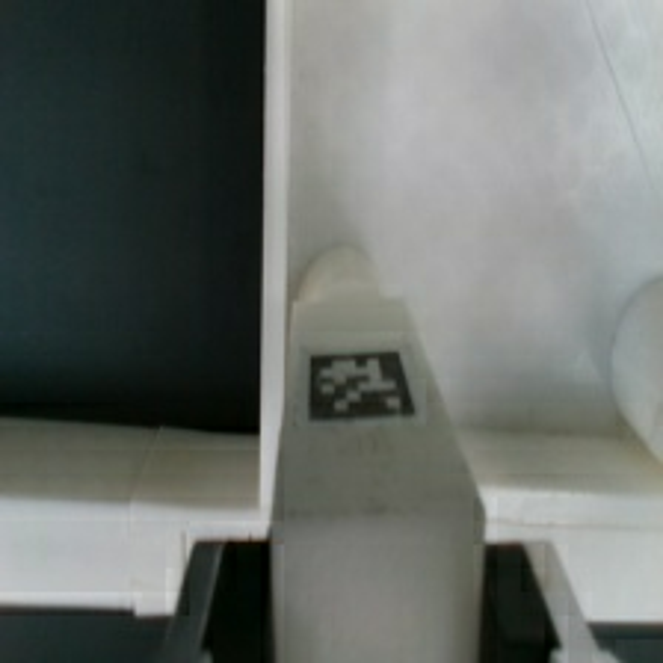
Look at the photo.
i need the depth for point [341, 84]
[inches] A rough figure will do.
6 inches from the camera.

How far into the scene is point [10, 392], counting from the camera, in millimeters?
Point [10, 392] sits about 162 millimeters away.

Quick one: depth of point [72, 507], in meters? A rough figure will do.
Depth: 0.14 meters.

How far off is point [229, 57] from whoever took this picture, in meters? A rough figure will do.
The depth is 0.15 meters.

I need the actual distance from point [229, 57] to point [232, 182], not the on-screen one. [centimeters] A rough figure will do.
Approximately 2 centimeters.

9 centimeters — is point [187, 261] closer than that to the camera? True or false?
false

